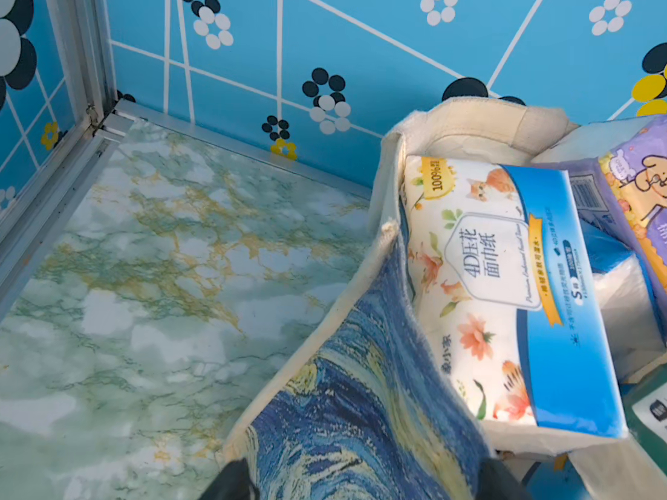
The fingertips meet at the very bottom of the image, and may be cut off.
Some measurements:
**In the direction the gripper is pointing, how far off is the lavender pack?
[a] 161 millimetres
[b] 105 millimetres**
[a] 161 millimetres

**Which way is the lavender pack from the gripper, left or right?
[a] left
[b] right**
[b] right

